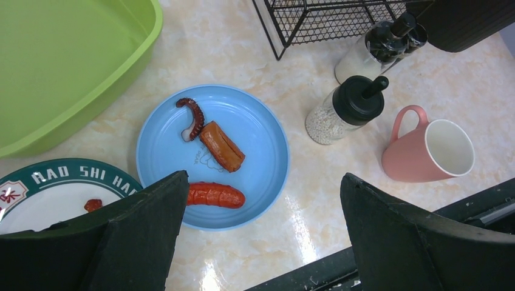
Select one: which is closer to the gripper's fingertips, the pink mug or the black-lidded jar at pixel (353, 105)?
(a) the black-lidded jar (b) the pink mug
a
For the sausage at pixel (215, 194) and the blue plate at pixel (167, 154), which is closer to the gripper's fingertips?
(a) the sausage (b) the blue plate
a
